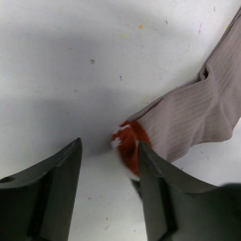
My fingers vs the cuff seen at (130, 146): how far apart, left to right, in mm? Right 17 mm
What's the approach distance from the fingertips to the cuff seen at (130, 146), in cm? Approx. 0.5 cm
